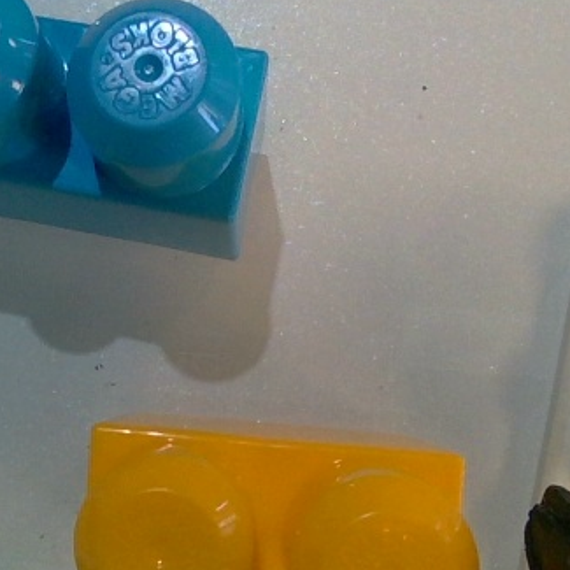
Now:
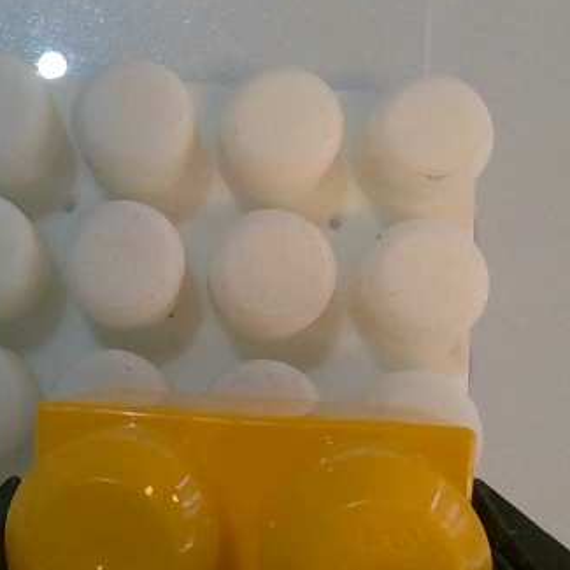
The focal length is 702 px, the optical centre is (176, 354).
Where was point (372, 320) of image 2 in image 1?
out of view
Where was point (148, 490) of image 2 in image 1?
moved
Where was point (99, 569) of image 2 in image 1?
moved
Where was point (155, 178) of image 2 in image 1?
out of view
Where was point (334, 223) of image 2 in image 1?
out of view
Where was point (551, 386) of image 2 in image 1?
out of view
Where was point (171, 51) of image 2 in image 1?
out of view
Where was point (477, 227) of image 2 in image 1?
out of view
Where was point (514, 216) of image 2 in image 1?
out of view
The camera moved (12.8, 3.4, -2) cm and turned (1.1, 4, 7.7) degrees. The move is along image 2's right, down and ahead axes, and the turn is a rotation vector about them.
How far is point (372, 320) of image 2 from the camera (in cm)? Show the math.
Match in image 1: out of view, so can't triangulate
Depth ~ 14.6 cm
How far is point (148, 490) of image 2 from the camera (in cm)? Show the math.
Match in image 1: it moved, so can't triangulate
Depth ~ 8.1 cm
